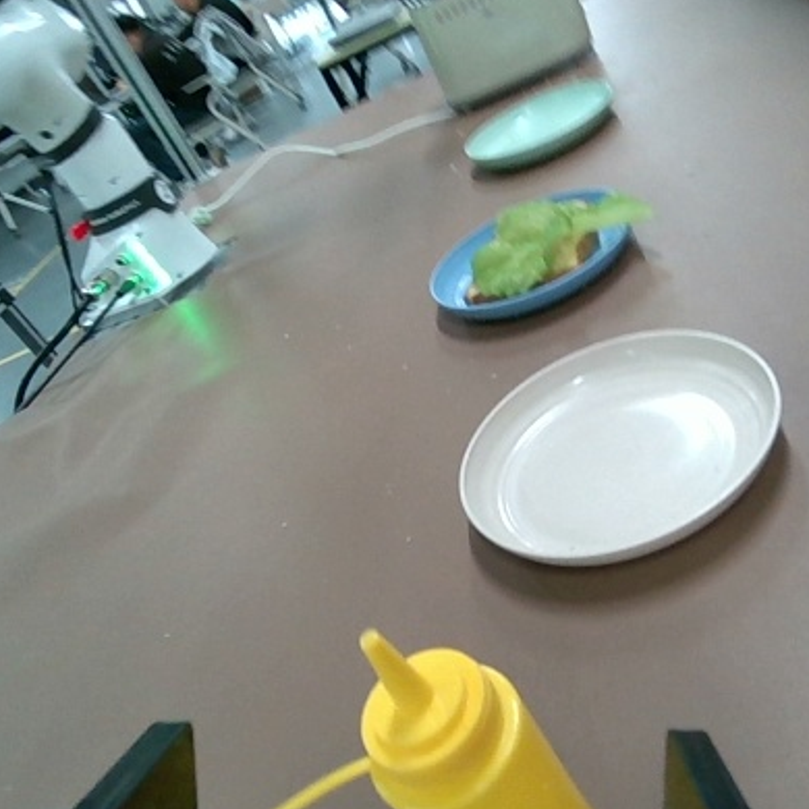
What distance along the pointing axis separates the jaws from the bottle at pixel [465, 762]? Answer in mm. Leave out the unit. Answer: 41
